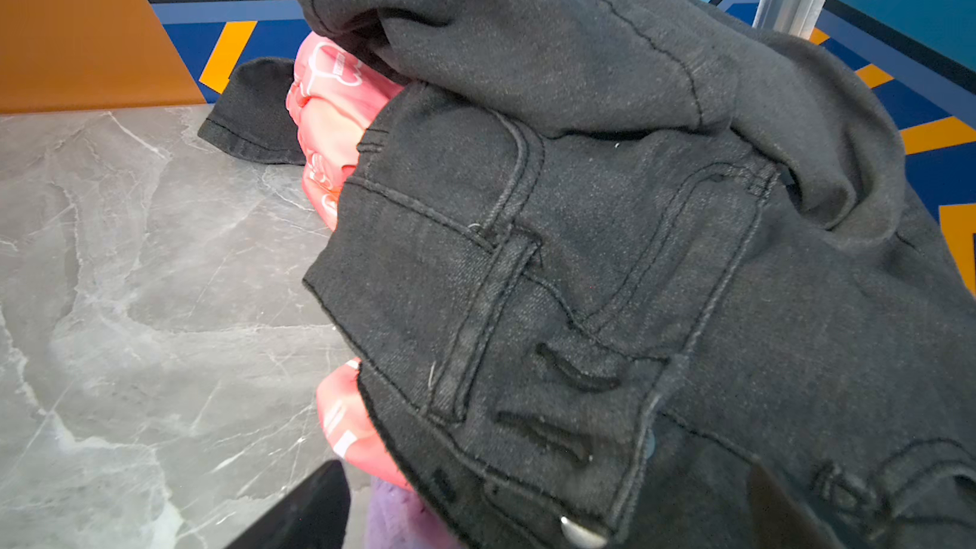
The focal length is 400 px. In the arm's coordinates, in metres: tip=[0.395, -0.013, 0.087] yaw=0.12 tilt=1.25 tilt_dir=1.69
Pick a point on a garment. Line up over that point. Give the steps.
Garment: at (634, 254)
Where the gripper would land: (543, 495)
Error right in the picture ≈ 0.034 m
Error up in the picture ≈ 0.070 m
Picture right, in the arm's axes = (cos(yaw), sin(yaw)) = (cos(0.12), sin(0.12)) = (0.993, 0.120)
Picture up, in the arm's axes = (-sin(yaw), cos(yaw)) = (-0.120, 0.993)
Move = error right × picture right + error up × picture up = 0.034 × (0.993, 0.120) + 0.070 × (-0.120, 0.993) = (0.025, 0.074) m
New position = tip + move = (0.395, -0.013) + (0.025, 0.074) = (0.420, 0.061) m
Distance to move = √(0.025² + 0.074²) = 0.078 m
Lined up already (within 0.02 m)? 0.078 ≥ 0.02, so no
